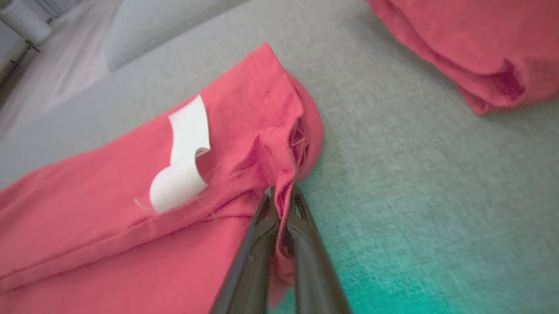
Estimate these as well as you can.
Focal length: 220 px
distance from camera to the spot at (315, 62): 149 millimeters
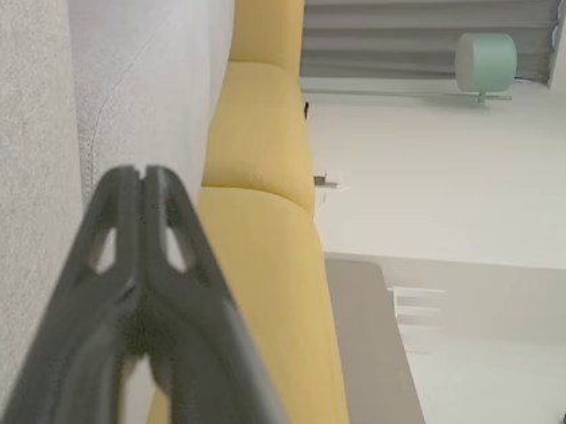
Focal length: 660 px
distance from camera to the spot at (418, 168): 2772 millimeters
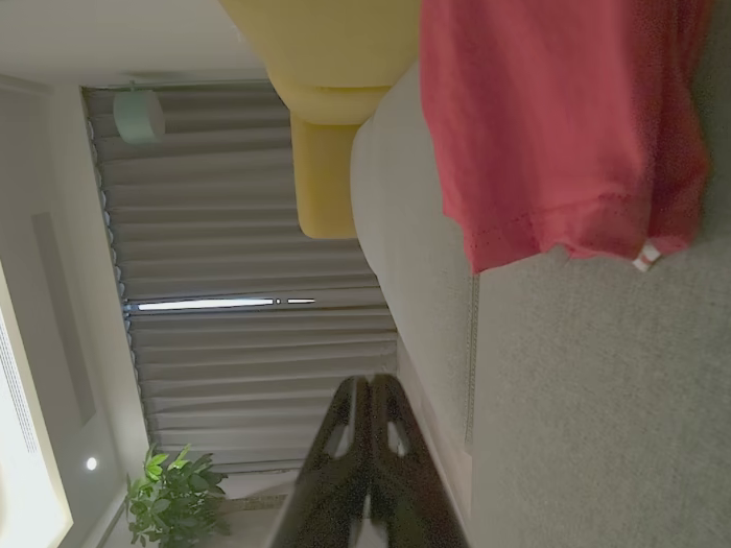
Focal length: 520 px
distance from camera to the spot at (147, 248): 3695 millimeters
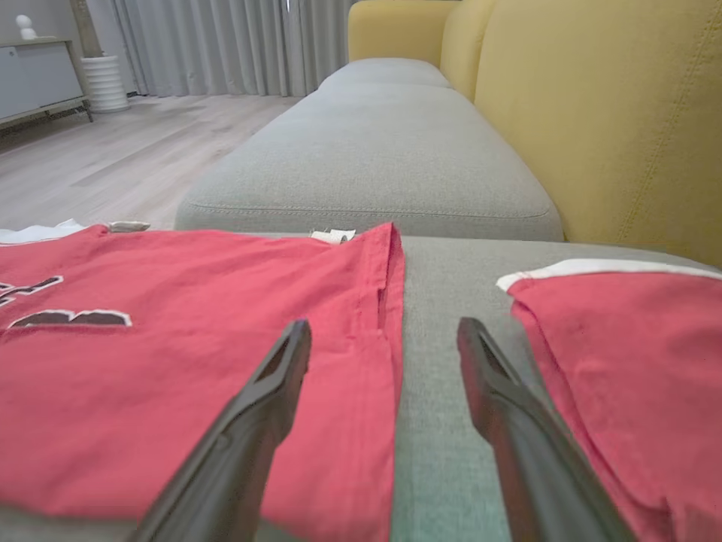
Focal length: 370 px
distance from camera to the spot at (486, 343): 91 millimeters
